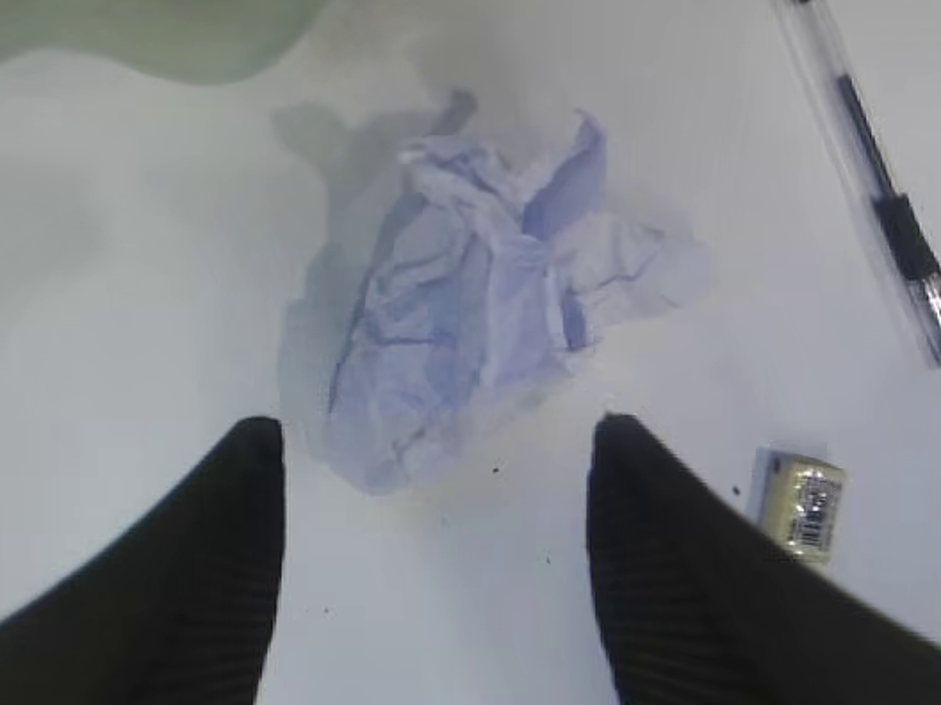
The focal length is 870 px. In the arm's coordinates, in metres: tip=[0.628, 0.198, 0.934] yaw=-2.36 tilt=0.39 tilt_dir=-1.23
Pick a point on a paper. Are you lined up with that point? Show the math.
Paper: at (476, 298)
Going straight down, the gripper lands at: (352, 351)
Gap right in the image ~ 0.030 m
Gap up in the image ~ 0.016 m
Image right, in the arm's axes = (cos(yaw), sin(yaw)) = (cos(-2.36), sin(-2.36)) = (-0.710, -0.704)
Image up, in the arm's axes = (-sin(yaw), cos(yaw)) = (0.704, -0.710)
Move = gap right * image right + gap up * image up = 0.030 * (-0.710, -0.704) + 0.016 * (0.704, -0.710) = (-0.010, -0.032) m
Goal = tip + move = (0.628, 0.198) + (-0.010, -0.032) = (0.618, 0.166) m
Length of the move = sqrt((-0.010)**2 + (-0.032)**2) = 0.034 m
Lined up (within 0.02 m)? 0.034 >= 0.02, so no
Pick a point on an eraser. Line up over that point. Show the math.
Eraser: at (797, 504)
Going straight down, the gripper lands at: (352, 351)
Gap right in the image ~ 0.152 m
Gap up in the image ~ -0.056 m
Image right, in the arm's axes = (cos(yaw), sin(yaw)) = (cos(-2.36), sin(-2.36)) = (-0.710, -0.704)
Image up, in the arm's axes = (-sin(yaw), cos(yaw)) = (0.704, -0.710)
Move = gap right * image right + gap up * image up = 0.152 * (-0.710, -0.704) + (-0.056) * (0.704, -0.710) = (-0.147, -0.067) m
Goal = tip + move = (0.628, 0.198) + (-0.147, -0.067) = (0.481, 0.131) m
Length of the move = sqrt((-0.147)**2 + (-0.067)**2) = 0.162 m
Already lined up (within 0.02 m)? 0.162 >= 0.02, so no
